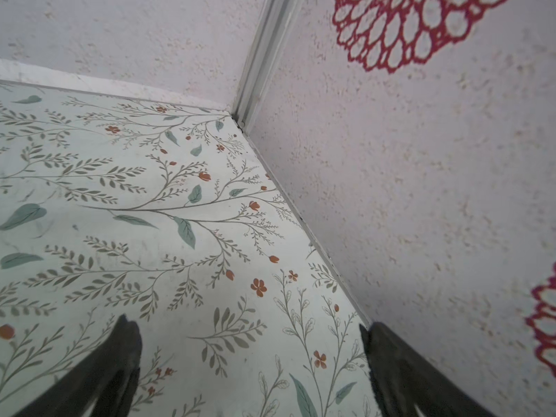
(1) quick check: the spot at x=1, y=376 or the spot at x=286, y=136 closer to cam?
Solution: the spot at x=1, y=376
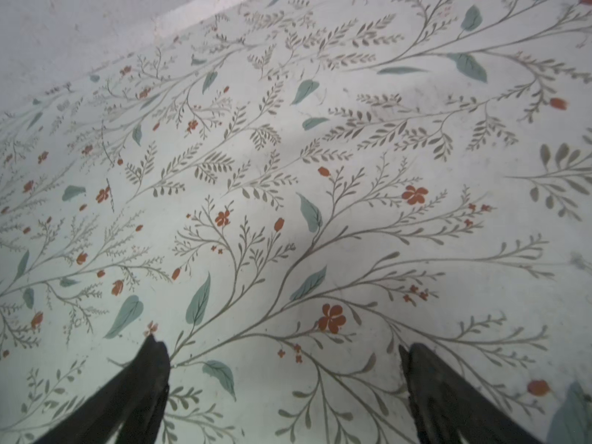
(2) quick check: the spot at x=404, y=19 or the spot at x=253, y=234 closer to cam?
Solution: the spot at x=253, y=234
